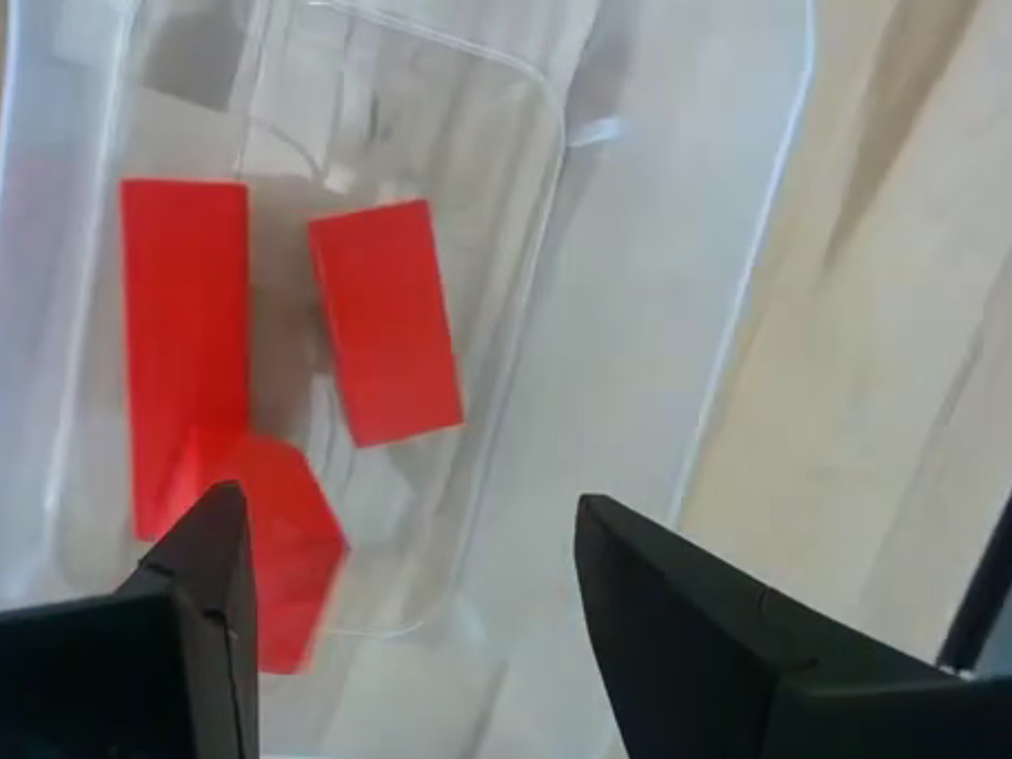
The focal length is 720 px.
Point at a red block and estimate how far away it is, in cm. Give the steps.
Location: (373, 245)
Endpoints: (366, 212), (411, 436)
Span in the image = √((411 − 366)² + (436 − 212)²) = 228 px
Actual span ≈ 5.9 cm
Depth = focal length × actual span ÷ span in the image = 720 × 5.9 ÷ 228 = 18.6 cm
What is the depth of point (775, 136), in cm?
21.8
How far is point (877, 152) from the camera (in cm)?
22.8
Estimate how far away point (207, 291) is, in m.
0.171
